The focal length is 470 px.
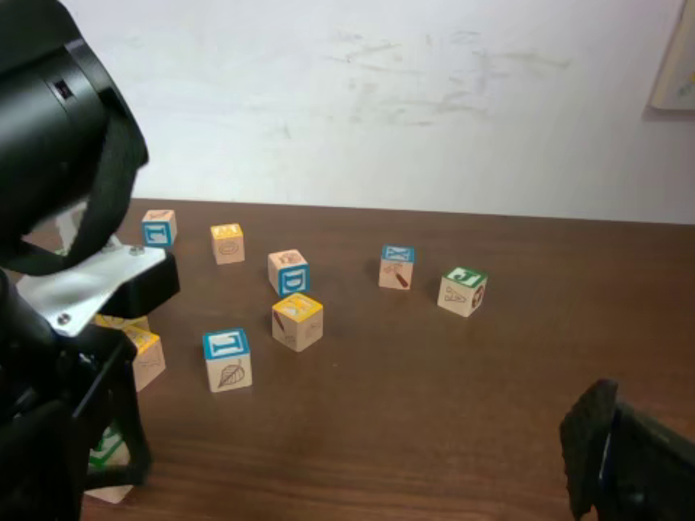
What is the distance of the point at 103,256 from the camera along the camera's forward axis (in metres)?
0.230

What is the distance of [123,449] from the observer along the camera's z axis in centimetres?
24.5

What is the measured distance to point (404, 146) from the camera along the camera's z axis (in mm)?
587

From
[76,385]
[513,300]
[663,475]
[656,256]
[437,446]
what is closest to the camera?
[663,475]

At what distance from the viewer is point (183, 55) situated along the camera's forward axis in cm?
53.4

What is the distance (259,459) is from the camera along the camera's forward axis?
0.282 metres

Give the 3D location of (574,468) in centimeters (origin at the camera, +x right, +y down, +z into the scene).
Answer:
(4.4, 4.1, 9.6)

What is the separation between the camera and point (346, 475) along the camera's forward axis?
27.7 cm

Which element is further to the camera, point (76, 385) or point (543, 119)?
point (543, 119)

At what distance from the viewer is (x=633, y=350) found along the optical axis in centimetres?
39.8

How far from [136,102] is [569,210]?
565 mm

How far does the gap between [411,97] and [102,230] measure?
0.471 m

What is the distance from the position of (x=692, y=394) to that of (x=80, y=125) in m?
0.420

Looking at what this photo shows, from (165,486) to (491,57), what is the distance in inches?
20.63

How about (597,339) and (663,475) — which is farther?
(597,339)

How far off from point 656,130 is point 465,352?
0.400 meters

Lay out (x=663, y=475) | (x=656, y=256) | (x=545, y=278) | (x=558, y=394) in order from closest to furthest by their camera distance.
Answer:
(x=663, y=475) < (x=558, y=394) < (x=545, y=278) < (x=656, y=256)

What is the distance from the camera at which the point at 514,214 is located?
0.629 meters

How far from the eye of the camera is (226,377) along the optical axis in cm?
32.3

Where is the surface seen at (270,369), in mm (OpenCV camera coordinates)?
(-59, 82, 349)

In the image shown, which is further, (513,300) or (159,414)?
(513,300)

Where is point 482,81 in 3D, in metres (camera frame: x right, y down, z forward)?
(0.154, -0.205, 0.551)

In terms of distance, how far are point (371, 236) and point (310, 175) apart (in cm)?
12.2
